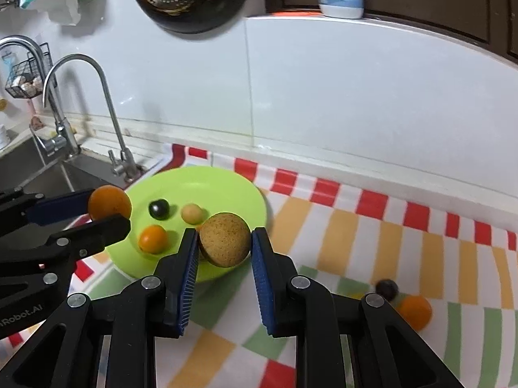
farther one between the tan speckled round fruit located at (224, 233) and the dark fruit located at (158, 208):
dark fruit
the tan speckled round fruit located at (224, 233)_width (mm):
23
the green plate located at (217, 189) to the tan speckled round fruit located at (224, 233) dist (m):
0.26
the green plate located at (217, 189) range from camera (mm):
369
